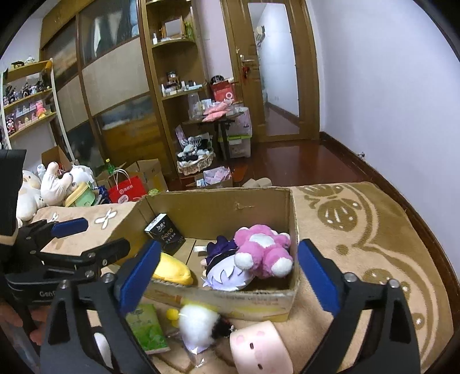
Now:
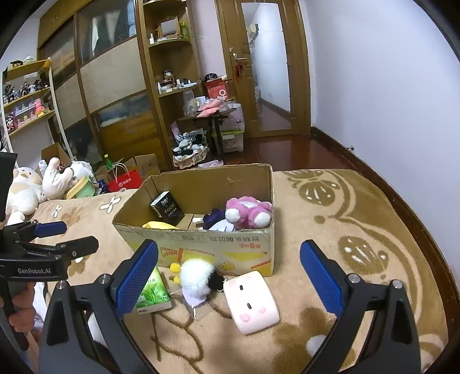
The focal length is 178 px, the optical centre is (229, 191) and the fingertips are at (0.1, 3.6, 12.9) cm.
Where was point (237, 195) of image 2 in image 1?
[247, 223]
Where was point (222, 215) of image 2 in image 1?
[230, 249]
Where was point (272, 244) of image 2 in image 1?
[293, 298]
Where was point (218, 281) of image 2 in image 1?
[224, 328]
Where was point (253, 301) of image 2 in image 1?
[265, 362]
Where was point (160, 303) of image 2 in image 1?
[157, 348]
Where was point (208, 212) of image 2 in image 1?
[212, 238]
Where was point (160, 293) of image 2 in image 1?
[156, 338]
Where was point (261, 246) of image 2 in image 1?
[279, 304]
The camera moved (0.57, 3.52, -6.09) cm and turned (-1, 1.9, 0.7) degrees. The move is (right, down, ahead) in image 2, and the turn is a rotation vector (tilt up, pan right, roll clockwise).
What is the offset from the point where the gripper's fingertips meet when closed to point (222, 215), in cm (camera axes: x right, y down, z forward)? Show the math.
Same point in image 1: (230, 249)
Lens distortion: small
Without the rotation = (230, 249) rotated by (1, -1.9, -0.7) degrees = (225, 246)
Shift in y = 246 - 215 = 31 px
Pixels from centre = 246 - 191 = 55 px
Depth = (focal length * move down - pixels from centre * move ahead) / shift = (178 * 3.52 - 55 * (-6.09)) / 31 = (626.56 - (-334.95)) / 31 = 961.51 / 31 = 31.0 cm
Right of the camera = (x - centre x) * depth / focal length = (222 - 229) * 31.0 / 178 = -1.2 cm
Down from the camera = (y - centre y) * depth / focal length = (215 - 191) * 31.0 / 178 = 4.2 cm
Offset = (right, down, depth) - fingertips = (-1.2, 4.2, 31.0) - (0.1, 3.6, 12.9) = (-1.3, 0.6, 18.1) cm
Would the fingertips close on that exact spot? no
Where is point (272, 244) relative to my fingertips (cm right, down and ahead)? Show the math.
Same point in image 1: (293, 298)
Lens distortion: too large to triangulate
Depth by eye ≈ 20.6 cm
Right of the camera ≈ 5.3 cm
Down from the camera ≈ 6.5 cm
Offset = (right, down, depth) - fingertips = (5.3, 6.5, 20.6) - (0.1, 3.6, 12.9) = (5.2, 2.9, 7.7) cm
Would the fingertips close on that exact spot? no
